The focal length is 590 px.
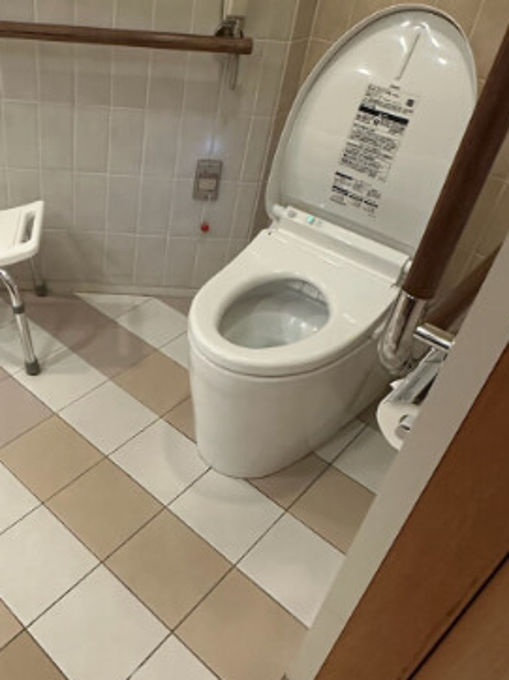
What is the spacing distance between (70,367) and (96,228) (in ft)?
1.49

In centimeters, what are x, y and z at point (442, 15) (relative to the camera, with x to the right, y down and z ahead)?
(36, -65, 125)

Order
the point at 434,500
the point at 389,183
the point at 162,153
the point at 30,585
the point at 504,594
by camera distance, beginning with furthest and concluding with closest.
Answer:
the point at 162,153, the point at 389,183, the point at 30,585, the point at 434,500, the point at 504,594

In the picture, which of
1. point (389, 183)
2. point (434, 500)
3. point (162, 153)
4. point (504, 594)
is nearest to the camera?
point (504, 594)

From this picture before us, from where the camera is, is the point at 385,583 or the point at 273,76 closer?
the point at 385,583

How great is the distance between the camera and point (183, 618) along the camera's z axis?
1.19 metres

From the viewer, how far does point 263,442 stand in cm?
137

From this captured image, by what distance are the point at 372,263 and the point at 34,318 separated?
1027mm

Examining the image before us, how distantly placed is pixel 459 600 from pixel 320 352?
0.56m

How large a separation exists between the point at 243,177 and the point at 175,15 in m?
0.48

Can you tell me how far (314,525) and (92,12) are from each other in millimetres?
1330

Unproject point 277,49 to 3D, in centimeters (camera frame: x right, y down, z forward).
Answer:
(4, -75, 153)

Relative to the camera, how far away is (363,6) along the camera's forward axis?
57.7 inches

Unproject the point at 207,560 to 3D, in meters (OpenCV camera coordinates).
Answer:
(-0.11, 0.47, 1.30)

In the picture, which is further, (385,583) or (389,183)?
(389,183)

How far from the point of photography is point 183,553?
1293mm

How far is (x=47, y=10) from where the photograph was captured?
135 centimetres

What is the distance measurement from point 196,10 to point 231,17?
0.09 m

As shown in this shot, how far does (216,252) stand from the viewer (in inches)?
74.8

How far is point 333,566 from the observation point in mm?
1346

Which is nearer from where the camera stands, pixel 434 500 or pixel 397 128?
pixel 434 500

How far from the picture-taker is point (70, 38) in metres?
1.33

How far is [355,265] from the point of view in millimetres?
1433
